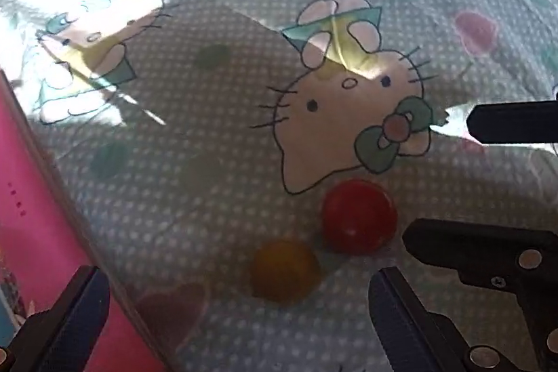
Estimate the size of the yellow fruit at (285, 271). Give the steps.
Real size: about 2.8 cm
Endpoints: (249, 275), (321, 268)
Size in the image = sqrt((321 - 249)^2 + (275 - 268)^2) = 72 px
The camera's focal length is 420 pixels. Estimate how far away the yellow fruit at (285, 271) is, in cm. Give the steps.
Depth = focal length * real size / size in the image = 420 * 2.8 / 72 = 16.3 cm
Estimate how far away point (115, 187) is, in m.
0.195
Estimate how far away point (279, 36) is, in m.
0.234
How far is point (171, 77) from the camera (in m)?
0.226
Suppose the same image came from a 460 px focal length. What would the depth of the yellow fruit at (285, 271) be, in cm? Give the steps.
Depth = focal length * real size / size in the image = 460 * 2.8 / 72 = 17.9 cm
